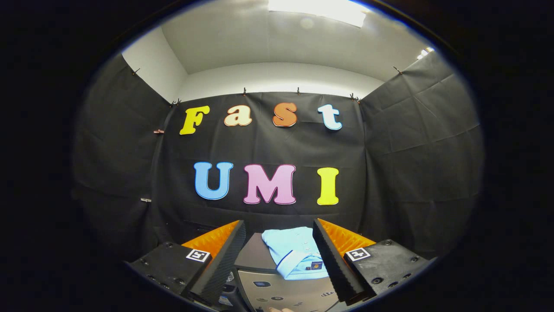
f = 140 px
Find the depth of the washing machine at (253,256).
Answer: Approximately 35.5 centimeters
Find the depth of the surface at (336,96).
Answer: Approximately 112.1 centimeters
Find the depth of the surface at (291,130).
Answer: Approximately 103.0 centimeters
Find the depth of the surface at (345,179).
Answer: Approximately 91.9 centimeters
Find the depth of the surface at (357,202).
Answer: Approximately 87.5 centimeters
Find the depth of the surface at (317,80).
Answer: Approximately 141.0 centimeters
